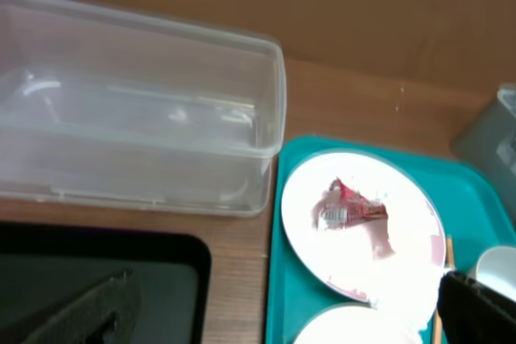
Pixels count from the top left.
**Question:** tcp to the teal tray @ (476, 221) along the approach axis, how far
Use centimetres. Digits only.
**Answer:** 26.1

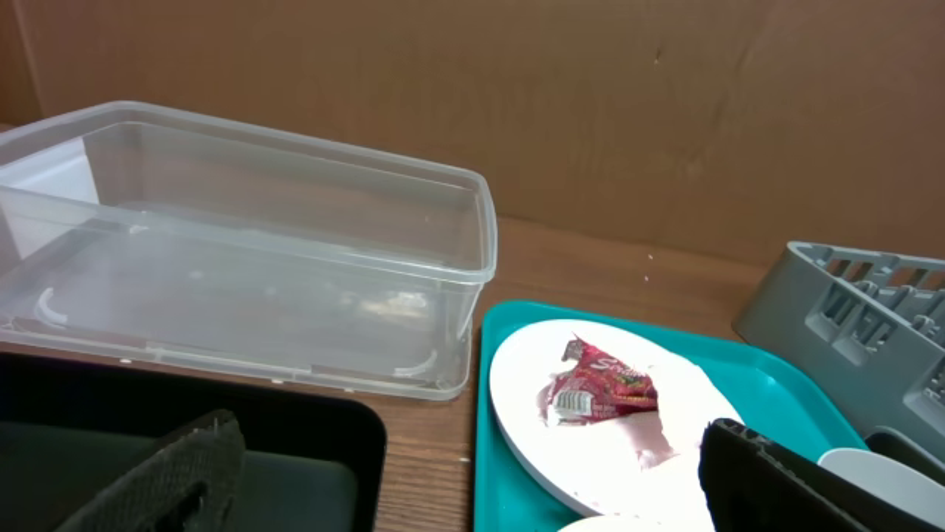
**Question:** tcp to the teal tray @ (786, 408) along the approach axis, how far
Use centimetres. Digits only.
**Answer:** 23.8

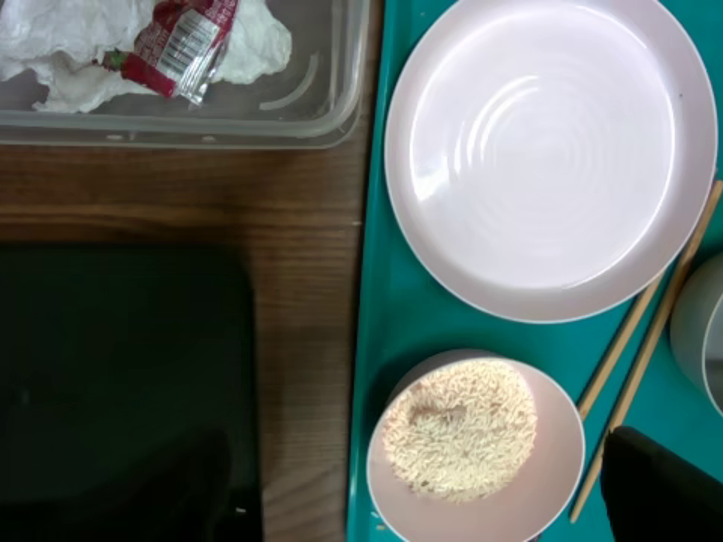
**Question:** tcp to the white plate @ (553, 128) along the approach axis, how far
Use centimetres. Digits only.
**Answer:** 21.1

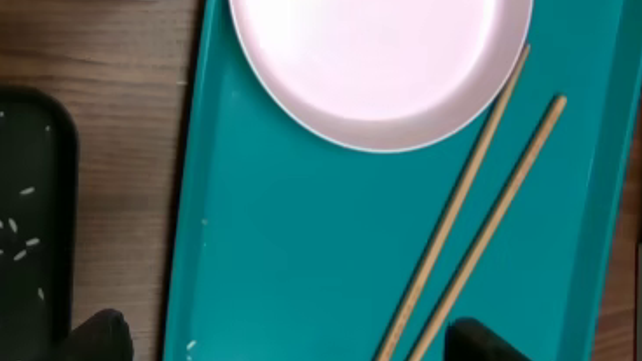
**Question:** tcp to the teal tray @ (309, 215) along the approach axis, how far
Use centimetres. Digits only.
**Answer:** 20.7

